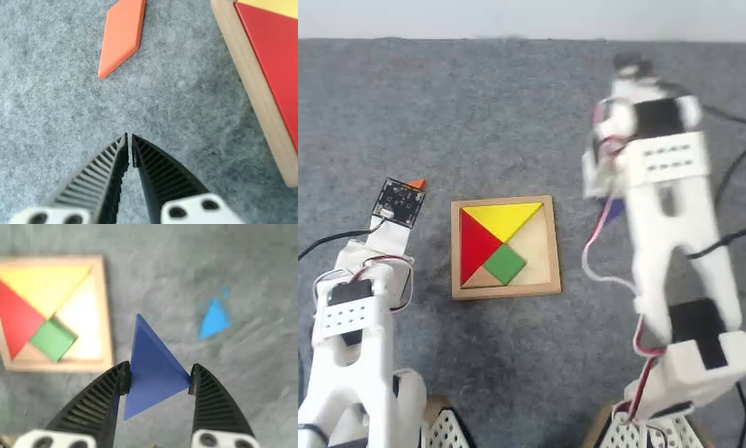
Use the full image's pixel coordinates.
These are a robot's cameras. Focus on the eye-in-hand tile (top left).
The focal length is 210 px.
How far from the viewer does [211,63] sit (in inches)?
5.24

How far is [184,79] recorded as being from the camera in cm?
13.8

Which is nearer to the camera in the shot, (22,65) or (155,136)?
(155,136)

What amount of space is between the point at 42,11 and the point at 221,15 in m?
0.140

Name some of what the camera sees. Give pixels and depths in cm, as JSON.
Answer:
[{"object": "tray", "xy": [251, 79], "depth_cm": 12.1}, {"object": "orange parallelogram", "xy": [122, 35], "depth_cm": 14.3}]

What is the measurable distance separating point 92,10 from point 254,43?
11.5 centimetres

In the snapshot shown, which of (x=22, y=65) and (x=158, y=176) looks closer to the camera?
(x=158, y=176)

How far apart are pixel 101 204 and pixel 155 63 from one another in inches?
3.75

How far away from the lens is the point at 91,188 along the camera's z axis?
0.297 ft

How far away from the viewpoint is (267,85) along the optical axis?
0.387ft

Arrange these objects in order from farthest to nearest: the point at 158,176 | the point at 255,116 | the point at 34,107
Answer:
the point at 34,107, the point at 255,116, the point at 158,176

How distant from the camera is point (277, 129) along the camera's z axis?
0.116 m

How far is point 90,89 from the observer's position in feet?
0.514

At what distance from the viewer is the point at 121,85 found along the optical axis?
150 mm

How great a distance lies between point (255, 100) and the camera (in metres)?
0.122

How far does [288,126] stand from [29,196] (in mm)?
190

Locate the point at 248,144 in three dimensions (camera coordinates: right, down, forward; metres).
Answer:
(0.060, 0.019, 0.126)

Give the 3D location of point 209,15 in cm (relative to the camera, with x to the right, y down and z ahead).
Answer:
(3.9, -6.2, 13.4)
